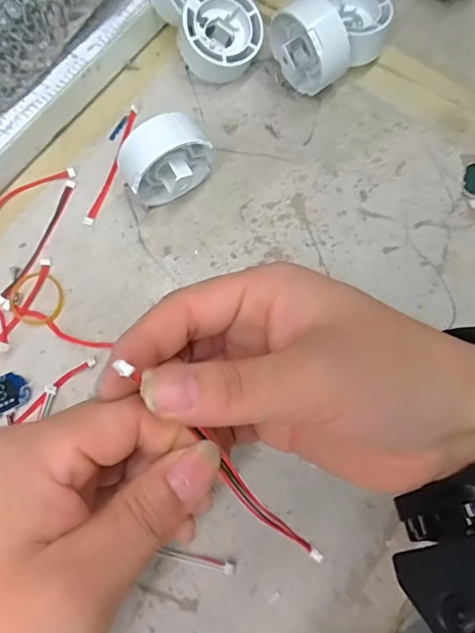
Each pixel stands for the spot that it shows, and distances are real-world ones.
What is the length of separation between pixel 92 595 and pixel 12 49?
0.29 metres

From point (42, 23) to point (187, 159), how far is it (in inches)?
4.59

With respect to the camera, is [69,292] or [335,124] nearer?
[69,292]

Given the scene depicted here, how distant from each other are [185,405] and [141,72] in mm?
296

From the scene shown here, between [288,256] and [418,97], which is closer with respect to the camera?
[288,256]

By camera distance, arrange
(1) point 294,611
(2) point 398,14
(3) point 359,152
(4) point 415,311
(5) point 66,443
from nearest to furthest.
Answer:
(5) point 66,443 → (1) point 294,611 → (4) point 415,311 → (3) point 359,152 → (2) point 398,14

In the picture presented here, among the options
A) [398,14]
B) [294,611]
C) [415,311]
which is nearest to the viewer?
[294,611]

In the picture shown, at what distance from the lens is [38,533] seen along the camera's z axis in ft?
0.42

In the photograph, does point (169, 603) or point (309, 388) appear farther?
point (169, 603)

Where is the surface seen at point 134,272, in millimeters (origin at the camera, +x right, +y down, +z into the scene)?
(-63, -28, 308)

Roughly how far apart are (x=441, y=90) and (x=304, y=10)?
11.3 cm

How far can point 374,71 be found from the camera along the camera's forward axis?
35.1cm

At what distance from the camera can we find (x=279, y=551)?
261mm

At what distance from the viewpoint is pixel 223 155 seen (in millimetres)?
335

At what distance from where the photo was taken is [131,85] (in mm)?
350

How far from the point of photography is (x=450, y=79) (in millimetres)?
350

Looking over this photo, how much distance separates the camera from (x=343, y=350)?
14.4 centimetres

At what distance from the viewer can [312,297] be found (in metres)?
0.16

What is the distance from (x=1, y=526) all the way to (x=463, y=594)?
0.13 m

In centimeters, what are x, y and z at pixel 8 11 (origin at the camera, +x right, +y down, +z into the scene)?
(-13.0, -17.3, 27.9)

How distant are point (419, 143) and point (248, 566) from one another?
0.902ft

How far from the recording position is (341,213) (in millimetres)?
318

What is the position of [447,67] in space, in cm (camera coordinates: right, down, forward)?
(14.7, -17.5, 35.4)
